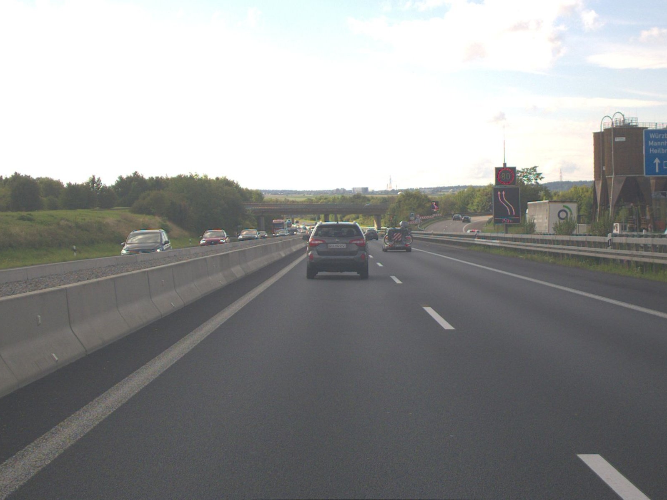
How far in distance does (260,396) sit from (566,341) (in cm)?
720

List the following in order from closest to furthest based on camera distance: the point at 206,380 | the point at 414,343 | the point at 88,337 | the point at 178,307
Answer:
1. the point at 206,380
2. the point at 88,337
3. the point at 414,343
4. the point at 178,307

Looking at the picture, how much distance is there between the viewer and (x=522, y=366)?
15.8 meters

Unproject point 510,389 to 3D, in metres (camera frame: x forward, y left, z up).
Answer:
(13.48, -1.67, -1.31)

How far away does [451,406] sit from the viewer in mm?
12299

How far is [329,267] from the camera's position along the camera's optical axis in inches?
1633

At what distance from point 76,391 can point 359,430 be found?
3.58 metres

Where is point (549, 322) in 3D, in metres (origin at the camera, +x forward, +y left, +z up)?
(22.91, -3.47, -1.15)

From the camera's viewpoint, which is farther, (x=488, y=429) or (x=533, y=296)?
(x=533, y=296)

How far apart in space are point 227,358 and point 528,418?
582 cm

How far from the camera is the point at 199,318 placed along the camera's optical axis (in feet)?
78.1

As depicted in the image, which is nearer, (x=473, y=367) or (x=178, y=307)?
(x=473, y=367)

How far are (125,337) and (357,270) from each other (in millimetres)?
22671

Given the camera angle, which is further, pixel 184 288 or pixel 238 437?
pixel 184 288

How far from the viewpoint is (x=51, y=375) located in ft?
46.4

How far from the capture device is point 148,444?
1011cm

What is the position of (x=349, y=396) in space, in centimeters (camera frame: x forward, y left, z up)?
(1291, -15, -132)

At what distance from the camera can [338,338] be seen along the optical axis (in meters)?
19.5

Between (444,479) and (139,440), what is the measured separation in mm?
2518

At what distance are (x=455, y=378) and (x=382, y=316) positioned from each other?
9.85 m

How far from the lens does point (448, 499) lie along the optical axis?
8.06 meters

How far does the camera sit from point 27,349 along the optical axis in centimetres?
1392

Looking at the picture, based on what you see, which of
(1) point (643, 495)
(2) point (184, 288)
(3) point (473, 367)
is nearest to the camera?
(1) point (643, 495)
